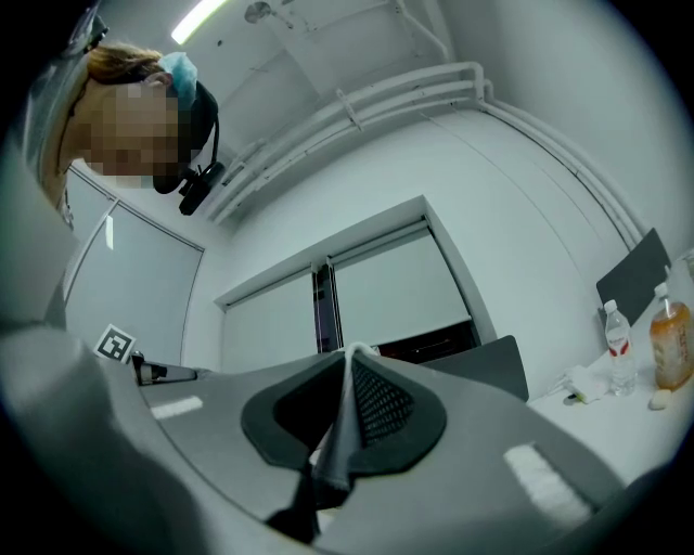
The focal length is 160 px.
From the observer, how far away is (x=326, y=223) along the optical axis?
3.431 ft

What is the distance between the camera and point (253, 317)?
128.0cm

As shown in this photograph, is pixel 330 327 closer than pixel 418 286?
No

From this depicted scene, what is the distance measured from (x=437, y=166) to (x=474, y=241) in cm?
57.6

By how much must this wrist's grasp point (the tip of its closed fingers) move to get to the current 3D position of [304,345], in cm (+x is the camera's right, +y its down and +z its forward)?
(-27.8, 39.2, 86.4)

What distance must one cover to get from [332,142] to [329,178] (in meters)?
0.461

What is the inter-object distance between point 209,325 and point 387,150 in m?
2.305

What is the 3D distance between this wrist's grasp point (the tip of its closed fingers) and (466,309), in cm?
82.1

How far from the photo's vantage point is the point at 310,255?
1098 millimetres

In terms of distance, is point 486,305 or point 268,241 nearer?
point 486,305

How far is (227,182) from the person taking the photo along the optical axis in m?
1.448

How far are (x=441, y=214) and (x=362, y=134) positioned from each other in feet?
3.998

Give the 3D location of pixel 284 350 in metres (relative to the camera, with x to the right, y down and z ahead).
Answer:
(-0.440, 0.516, 1.016)

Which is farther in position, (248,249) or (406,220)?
(248,249)

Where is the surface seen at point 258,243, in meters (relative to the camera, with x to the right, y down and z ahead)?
(-0.840, -0.294, 1.393)

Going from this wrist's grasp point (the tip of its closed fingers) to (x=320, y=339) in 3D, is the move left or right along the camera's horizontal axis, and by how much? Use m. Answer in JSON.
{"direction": "left", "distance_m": 0.171}

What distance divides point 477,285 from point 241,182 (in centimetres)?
208.8

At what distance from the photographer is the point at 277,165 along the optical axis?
1321mm

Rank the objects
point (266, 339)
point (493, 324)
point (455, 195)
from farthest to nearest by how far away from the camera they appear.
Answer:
point (266, 339)
point (455, 195)
point (493, 324)

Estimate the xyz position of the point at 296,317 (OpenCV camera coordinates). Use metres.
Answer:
(-0.360, 0.287, 1.072)

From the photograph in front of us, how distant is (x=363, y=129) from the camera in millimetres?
1154

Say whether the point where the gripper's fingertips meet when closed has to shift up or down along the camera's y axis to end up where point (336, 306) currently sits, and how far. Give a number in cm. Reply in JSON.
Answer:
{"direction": "down", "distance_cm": 14.2}

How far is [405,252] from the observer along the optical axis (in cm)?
93.7

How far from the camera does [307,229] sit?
44.13 inches

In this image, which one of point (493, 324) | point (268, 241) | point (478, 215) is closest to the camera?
point (493, 324)

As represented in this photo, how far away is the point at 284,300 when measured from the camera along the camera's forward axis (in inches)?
46.28

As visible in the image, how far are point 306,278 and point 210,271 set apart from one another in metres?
1.299
